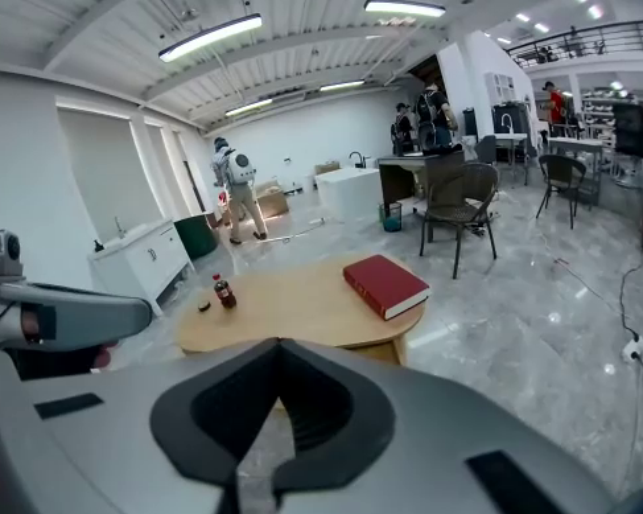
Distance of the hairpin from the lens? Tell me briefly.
No hairpin in view, so I can't say.

how far is the spot at pixel column 337, row 233 from the book at column 387, row 284 in real life
Use a full sentence.
The spot at pixel column 337, row 233 lies at a distance from the book at column 387, row 284 of about 1.82 meters.

